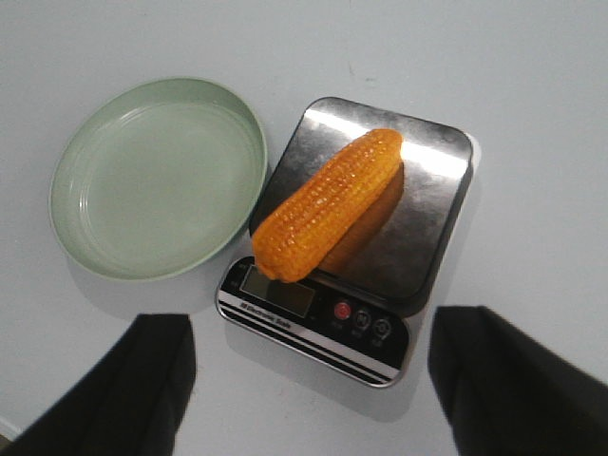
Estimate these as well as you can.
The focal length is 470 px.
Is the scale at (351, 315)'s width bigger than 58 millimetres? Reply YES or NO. YES
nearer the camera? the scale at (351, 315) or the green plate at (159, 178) scale
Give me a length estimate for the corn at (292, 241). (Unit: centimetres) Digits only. 13.6
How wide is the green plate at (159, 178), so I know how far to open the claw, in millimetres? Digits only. 193
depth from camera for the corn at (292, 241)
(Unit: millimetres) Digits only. 302
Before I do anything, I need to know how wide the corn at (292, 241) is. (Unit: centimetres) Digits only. 4.1
